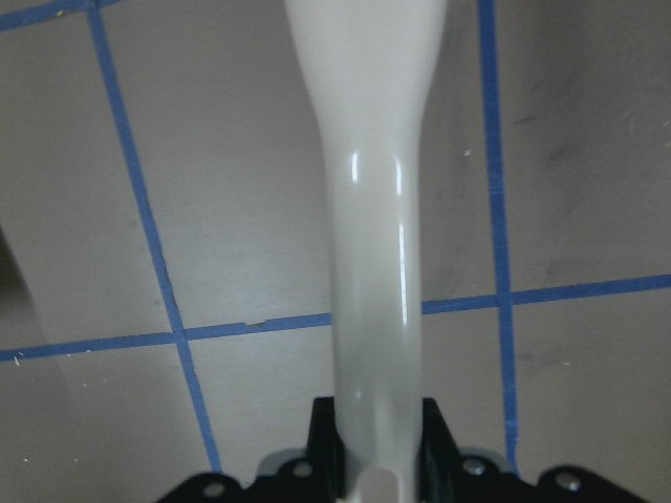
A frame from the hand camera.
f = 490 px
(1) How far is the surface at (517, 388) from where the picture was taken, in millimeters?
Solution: It's about 362 mm away.
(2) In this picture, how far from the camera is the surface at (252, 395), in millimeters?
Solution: It's 388 mm away.
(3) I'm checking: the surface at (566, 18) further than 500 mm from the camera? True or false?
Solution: False.
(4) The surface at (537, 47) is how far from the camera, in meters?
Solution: 0.29 m, roughly.
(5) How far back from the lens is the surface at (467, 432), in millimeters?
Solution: 378 mm or so.
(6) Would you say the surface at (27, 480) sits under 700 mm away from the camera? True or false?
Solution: True.
